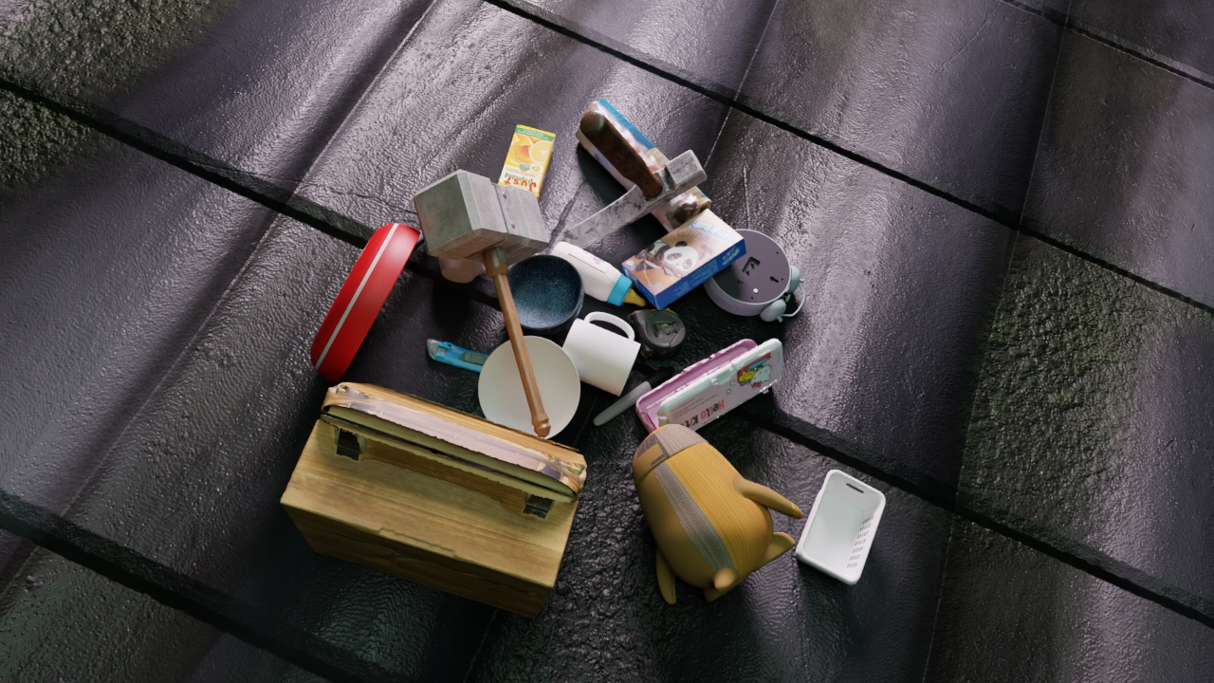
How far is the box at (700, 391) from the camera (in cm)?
113.3
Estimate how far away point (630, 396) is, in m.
1.147
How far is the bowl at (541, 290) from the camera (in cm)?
116.1
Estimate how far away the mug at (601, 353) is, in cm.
114.7
